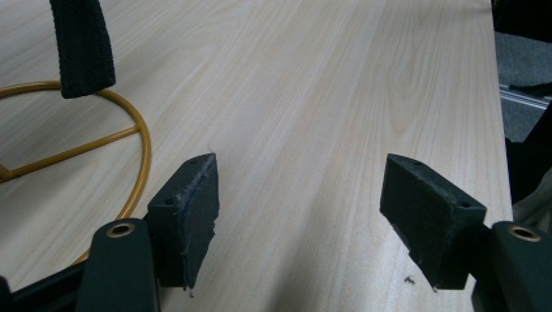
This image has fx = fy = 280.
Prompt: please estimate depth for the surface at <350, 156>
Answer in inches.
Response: 7.1 in

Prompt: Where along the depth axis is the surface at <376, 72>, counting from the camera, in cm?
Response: 22.9 cm

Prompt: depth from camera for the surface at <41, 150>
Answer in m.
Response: 0.174 m

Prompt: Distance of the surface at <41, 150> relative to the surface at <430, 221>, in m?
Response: 0.213 m

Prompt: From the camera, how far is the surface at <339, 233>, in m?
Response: 0.150 m

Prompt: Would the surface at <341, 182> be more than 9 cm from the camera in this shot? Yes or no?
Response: yes

